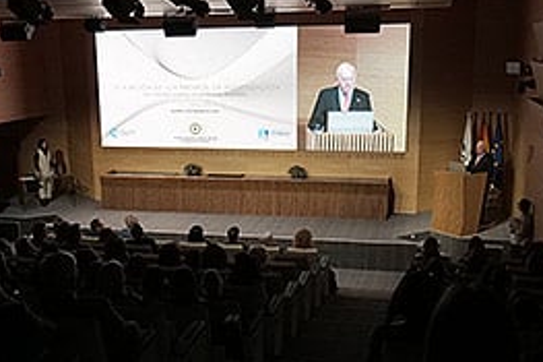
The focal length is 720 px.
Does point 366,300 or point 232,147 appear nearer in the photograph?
point 366,300

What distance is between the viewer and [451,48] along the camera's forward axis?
1348 cm

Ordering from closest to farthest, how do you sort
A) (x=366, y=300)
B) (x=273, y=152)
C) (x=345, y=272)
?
1. (x=366, y=300)
2. (x=345, y=272)
3. (x=273, y=152)

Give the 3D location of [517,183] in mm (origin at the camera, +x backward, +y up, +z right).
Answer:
(-12714, -46, 4230)

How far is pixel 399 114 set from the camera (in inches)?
541

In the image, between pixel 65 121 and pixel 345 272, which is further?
pixel 65 121

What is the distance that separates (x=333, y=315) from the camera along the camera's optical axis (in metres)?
8.75

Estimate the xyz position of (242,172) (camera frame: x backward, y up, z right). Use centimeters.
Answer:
(-1446, 16, -59)

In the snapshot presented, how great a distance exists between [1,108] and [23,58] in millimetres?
1365

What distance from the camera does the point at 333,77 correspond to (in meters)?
14.0

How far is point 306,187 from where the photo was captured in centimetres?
1369

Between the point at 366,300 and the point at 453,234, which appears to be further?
the point at 453,234

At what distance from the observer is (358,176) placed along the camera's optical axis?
14025 millimetres

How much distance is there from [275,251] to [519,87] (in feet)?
16.7

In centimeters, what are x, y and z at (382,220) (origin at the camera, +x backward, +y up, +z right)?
(-1347, -73, 206)

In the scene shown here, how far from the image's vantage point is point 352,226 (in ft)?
43.1

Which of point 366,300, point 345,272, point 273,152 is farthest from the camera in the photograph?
point 273,152

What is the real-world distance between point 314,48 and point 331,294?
18.7 ft

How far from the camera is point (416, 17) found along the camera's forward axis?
13.5 m

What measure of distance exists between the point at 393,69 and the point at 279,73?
7.02 feet

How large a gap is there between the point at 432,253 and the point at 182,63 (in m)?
8.26

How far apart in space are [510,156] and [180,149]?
632 centimetres

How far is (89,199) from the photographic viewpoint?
1538 cm
